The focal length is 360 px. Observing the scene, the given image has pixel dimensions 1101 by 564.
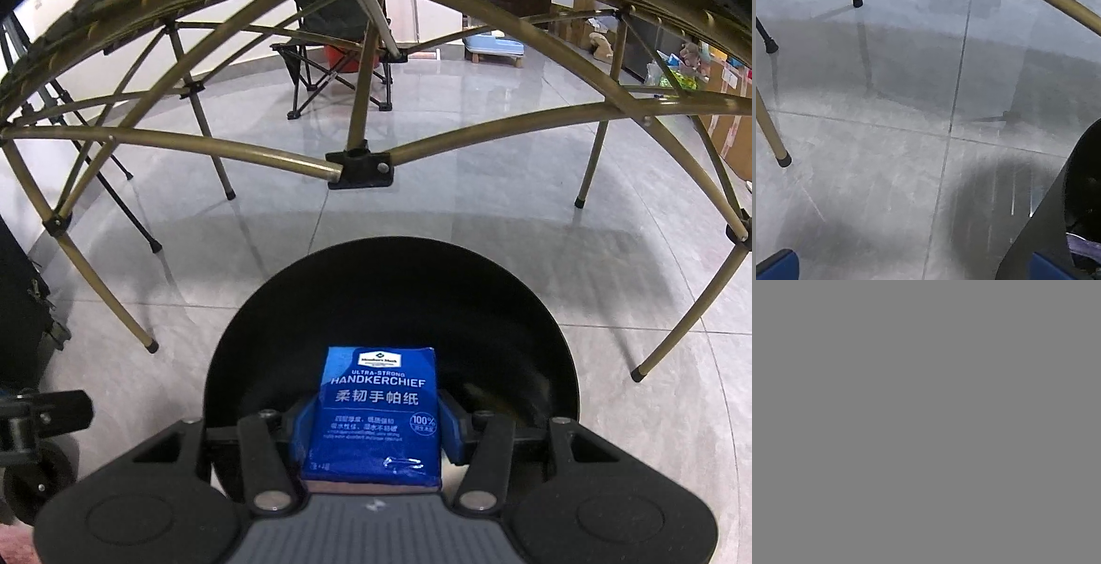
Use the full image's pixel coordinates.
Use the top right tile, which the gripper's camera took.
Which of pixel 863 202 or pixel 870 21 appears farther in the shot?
pixel 870 21

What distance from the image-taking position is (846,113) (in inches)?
23.81

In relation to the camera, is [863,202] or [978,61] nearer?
[863,202]

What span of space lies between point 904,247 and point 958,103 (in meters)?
0.271

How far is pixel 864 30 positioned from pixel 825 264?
485 mm

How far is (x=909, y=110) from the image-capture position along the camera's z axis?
612 millimetres

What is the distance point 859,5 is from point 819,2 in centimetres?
10.6

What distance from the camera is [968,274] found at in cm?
46.1

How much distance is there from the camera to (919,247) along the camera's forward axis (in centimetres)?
48.1

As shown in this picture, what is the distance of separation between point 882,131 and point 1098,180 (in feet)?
1.135

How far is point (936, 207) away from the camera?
1.690 ft

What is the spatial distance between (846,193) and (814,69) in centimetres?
27.5

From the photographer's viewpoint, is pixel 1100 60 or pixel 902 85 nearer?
pixel 902 85

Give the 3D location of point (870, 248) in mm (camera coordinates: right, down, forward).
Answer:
(-79, 149, 477)

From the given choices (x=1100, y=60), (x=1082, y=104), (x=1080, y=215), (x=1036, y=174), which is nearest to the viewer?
(x=1080, y=215)

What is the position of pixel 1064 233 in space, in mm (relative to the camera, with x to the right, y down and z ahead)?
(86, 57, 210)

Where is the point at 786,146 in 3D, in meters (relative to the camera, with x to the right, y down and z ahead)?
(-0.235, 0.010, 0.564)

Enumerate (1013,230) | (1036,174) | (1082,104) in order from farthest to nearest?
(1082,104) > (1036,174) > (1013,230)

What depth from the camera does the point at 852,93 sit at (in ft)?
2.069

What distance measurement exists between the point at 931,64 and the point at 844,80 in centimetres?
16.4

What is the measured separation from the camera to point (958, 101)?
62.7 centimetres

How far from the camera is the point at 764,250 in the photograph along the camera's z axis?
465 mm

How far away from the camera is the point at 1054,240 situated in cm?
22.4
